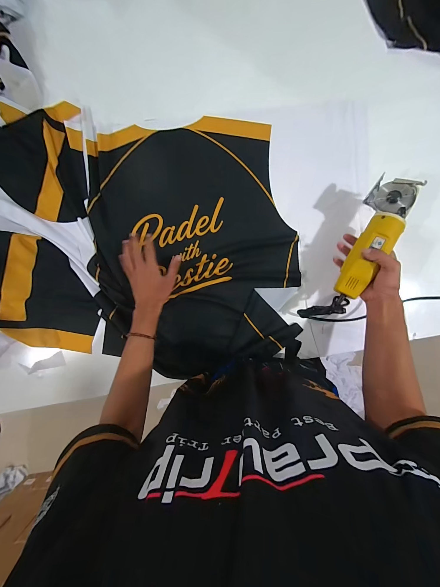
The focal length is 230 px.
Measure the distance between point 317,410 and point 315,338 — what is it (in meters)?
0.278

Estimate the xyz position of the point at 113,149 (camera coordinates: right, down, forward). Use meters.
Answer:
(-0.250, -0.338, 0.548)

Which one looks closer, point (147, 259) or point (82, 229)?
point (147, 259)

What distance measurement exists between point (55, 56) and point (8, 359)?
744 millimetres

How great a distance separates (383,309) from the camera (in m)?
0.437

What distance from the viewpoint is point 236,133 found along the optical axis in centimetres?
53.6

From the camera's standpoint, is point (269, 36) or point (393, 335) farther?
point (269, 36)

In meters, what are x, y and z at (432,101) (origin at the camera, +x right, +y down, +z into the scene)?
(0.464, -0.419, 0.509)

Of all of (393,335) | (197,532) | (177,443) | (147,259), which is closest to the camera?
(177,443)

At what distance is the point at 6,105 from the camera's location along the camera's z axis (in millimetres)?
505

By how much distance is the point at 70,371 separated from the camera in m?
0.671

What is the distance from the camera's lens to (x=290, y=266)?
0.552 meters

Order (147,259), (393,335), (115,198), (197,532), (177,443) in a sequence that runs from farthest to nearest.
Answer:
(115,198) → (147,259) → (393,335) → (197,532) → (177,443)

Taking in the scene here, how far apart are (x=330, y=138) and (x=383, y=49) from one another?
19.9 cm

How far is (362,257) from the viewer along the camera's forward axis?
1.470 feet

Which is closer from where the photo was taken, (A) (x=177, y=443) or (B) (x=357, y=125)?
(A) (x=177, y=443)

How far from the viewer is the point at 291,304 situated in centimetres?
56.0

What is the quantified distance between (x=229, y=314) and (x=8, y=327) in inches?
20.94

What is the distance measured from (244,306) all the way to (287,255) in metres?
0.160

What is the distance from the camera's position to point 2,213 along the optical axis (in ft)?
1.747

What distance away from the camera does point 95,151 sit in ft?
1.790

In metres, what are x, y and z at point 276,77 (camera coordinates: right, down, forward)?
(0.136, -0.517, 0.557)

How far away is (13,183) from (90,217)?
181mm
